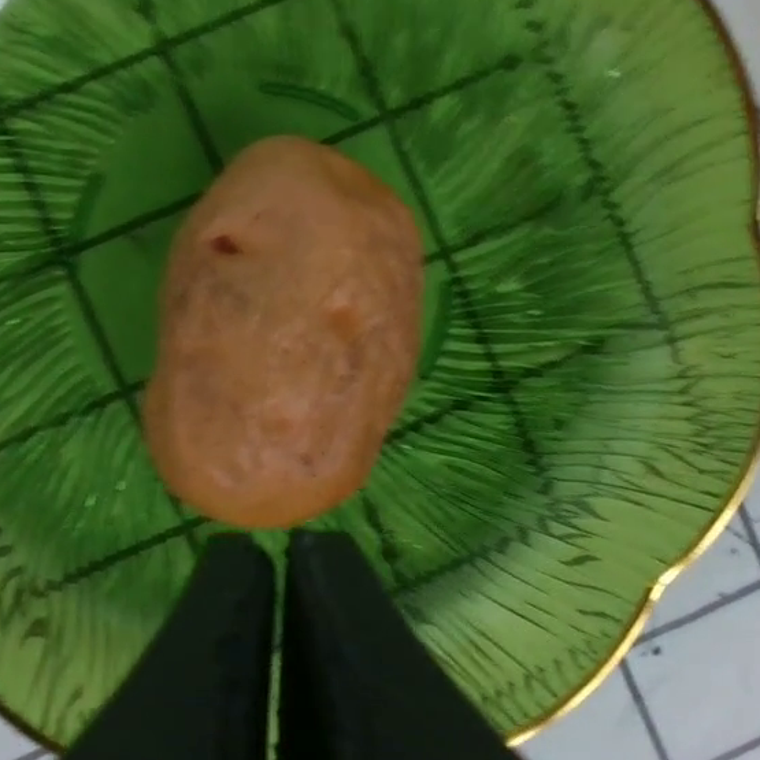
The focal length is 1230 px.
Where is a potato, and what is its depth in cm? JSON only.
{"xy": [289, 293], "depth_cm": 27.2}
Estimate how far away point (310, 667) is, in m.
0.09
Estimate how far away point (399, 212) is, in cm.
29.3
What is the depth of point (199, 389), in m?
0.28
